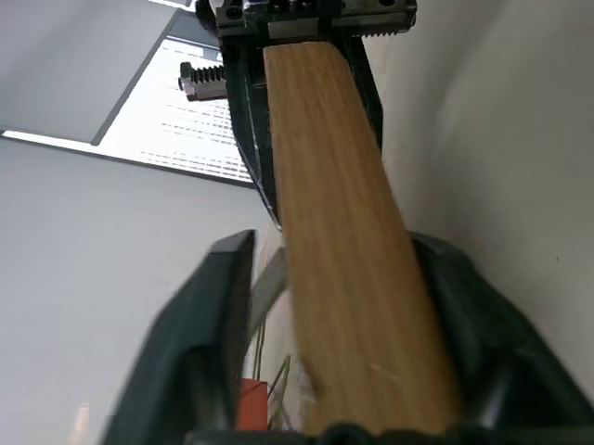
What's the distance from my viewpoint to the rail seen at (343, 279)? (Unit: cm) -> ~8.0 centimetres.
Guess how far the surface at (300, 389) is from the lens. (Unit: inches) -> ~2.7 inches.
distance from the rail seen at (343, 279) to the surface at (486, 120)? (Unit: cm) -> ~9.2 centimetres.
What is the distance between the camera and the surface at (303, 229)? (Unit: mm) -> ~88 millimetres.
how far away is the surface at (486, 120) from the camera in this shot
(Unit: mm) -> ~130 millimetres.
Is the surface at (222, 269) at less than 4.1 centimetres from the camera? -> No.
